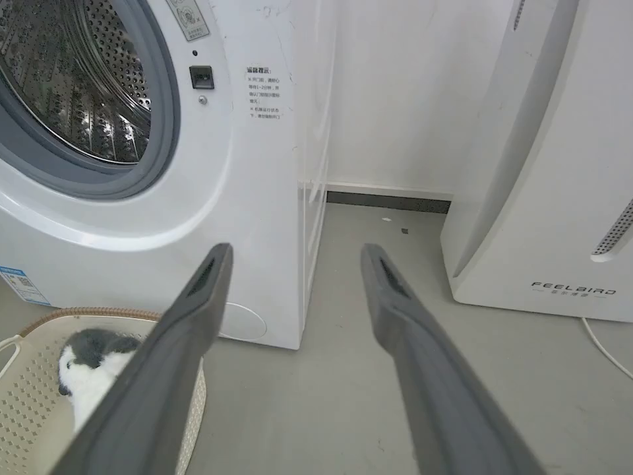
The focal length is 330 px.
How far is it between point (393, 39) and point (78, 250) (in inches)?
28.60

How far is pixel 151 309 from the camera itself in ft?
1.842

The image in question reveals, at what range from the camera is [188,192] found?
16.00 inches

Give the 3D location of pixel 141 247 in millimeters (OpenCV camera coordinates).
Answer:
(-259, 15, 462)

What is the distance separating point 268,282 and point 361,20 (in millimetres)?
581

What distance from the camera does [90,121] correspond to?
1.680 ft

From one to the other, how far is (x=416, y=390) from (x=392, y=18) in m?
0.777

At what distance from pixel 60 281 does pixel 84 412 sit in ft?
0.878

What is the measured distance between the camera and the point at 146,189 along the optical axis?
0.420 metres

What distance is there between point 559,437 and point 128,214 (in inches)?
29.12

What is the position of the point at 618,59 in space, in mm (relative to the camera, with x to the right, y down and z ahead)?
(339, -200, 370)

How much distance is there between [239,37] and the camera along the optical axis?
26.9cm

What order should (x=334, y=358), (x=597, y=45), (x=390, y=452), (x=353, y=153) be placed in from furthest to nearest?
(x=353, y=153) → (x=334, y=358) → (x=390, y=452) → (x=597, y=45)

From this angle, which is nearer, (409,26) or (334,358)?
(334,358)

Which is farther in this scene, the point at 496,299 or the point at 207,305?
the point at 496,299

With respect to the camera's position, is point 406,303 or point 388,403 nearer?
point 406,303

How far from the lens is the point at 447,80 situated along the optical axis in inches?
28.71

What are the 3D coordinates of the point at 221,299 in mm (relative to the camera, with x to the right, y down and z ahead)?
(-27, 18, 92)

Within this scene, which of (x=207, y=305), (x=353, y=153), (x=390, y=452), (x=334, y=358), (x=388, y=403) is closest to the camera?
(x=207, y=305)

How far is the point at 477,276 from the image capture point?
0.634m

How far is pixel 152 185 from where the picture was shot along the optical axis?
1.355ft

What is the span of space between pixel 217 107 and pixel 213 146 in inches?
1.81

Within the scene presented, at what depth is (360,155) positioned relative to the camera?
878mm
